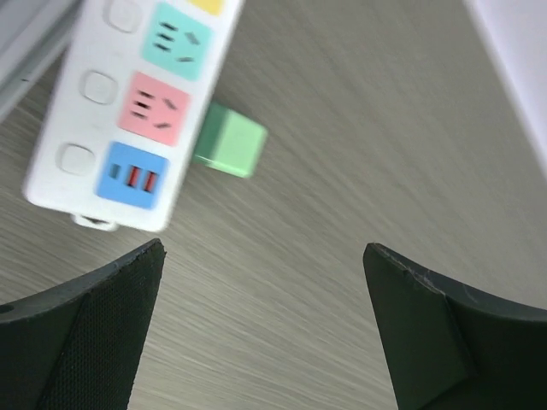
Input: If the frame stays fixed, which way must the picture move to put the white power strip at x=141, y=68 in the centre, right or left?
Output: right
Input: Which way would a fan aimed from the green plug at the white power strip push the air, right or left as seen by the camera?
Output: left
